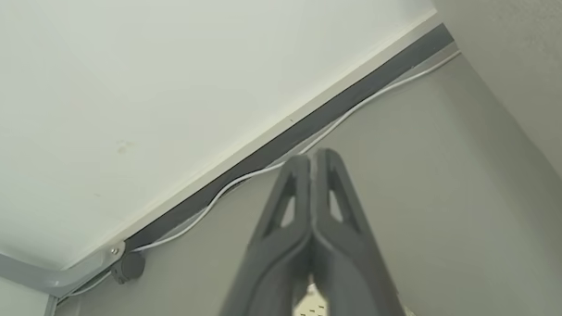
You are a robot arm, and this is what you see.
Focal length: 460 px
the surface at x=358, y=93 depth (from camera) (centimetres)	82.0
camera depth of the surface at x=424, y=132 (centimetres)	70.8
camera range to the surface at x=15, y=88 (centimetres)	73.3
